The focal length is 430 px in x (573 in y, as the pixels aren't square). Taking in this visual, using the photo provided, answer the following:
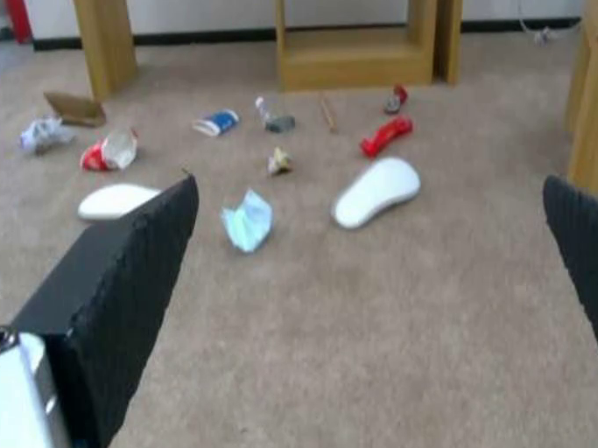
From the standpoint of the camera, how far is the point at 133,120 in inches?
58.15

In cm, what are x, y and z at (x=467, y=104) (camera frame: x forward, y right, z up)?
(141.9, 59.6, 31.7)

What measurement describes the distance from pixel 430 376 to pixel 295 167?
62.8cm

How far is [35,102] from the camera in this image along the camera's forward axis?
5.412ft

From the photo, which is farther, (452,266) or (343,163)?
(343,163)

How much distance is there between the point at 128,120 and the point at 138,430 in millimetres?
1034

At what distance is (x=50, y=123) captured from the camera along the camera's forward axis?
133.3 cm

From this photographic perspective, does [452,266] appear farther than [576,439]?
Yes

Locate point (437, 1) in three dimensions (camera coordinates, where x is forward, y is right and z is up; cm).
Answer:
(154.8, 53.4, 64.8)

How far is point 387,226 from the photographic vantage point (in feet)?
3.107

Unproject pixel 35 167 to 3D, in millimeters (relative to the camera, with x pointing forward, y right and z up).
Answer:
(1261, -751, 124)

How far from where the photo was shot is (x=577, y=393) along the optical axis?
2.009 feet

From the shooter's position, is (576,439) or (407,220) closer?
(576,439)

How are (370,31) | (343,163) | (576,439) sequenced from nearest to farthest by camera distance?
(576,439), (343,163), (370,31)

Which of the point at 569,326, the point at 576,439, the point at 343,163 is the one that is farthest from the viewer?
the point at 343,163

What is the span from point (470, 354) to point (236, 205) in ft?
1.978

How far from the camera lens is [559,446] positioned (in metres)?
0.561

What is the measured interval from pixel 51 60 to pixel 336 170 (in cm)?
162.0

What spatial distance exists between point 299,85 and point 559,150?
900 millimetres

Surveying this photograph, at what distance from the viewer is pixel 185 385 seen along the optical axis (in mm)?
690

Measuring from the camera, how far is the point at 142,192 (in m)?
1.069

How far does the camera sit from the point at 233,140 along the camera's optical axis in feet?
4.322

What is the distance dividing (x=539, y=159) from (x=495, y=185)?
199mm
